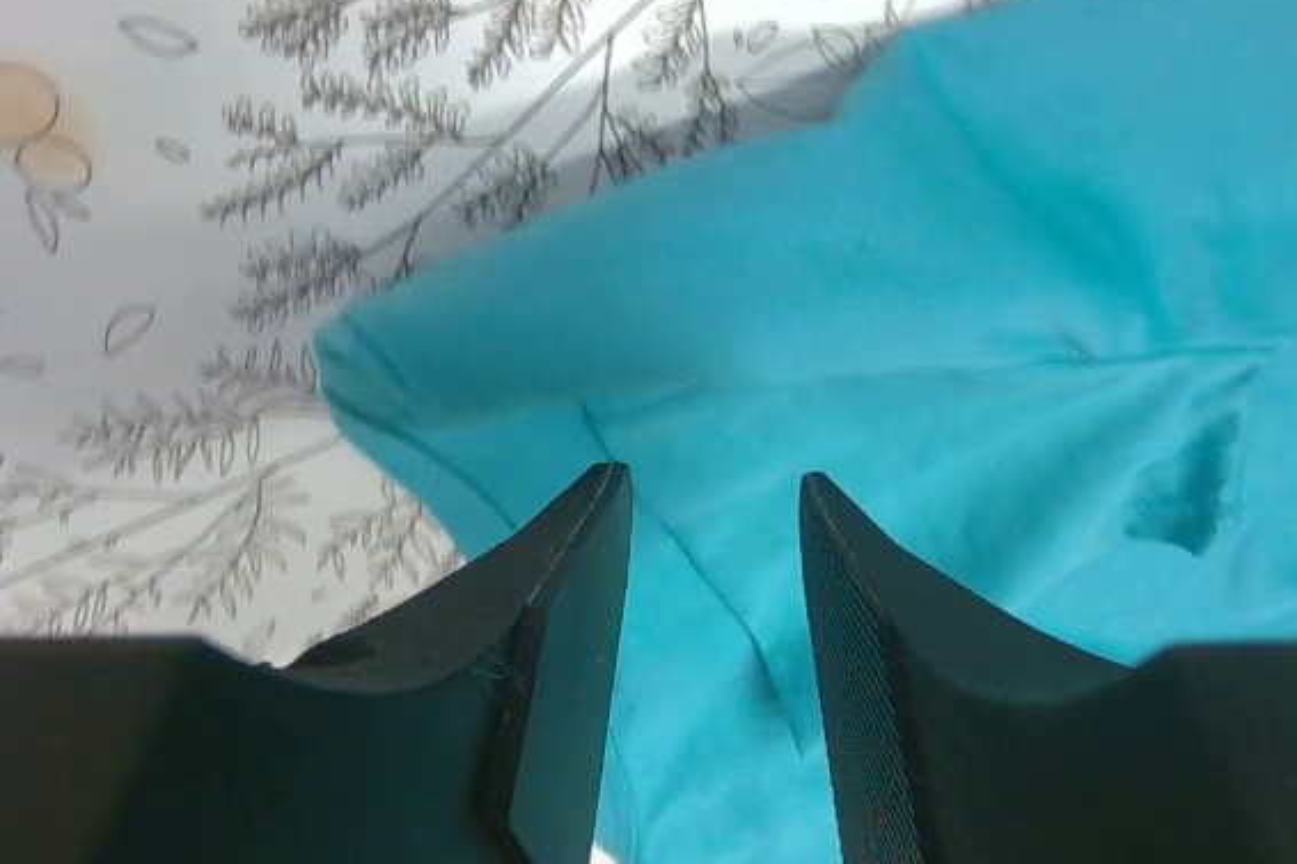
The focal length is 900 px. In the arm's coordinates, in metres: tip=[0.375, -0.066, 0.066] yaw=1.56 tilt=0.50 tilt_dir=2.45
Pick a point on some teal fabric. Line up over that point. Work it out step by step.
Teal fabric: at (1103, 294)
Where the gripper would land: (651, 385)
Offset right in the image ≈ 0.108 m
Offset up in the image ≈ 0.005 m
Image right, in the arm's axes = (cos(yaw), sin(yaw)) = (cos(1.56), sin(1.56)) = (0.011, 1.000)
Image up, in the arm's axes = (-sin(yaw), cos(yaw)) = (-1.000, 0.011)
Move = offset right * image right + offset up * image up = 0.108 * (0.011, 1.000) + 0.005 * (-1.000, 0.011) = (-0.004, 0.108) m
Goal = tip + move = (0.375, -0.066) + (-0.004, 0.108) = (0.371, 0.042) m
Distance to move = sqrt((-0.004)^2 + 0.108^2) = 0.108 m
Lined up before the move (within 0.02 m)? 0.108 >= 0.02, so no
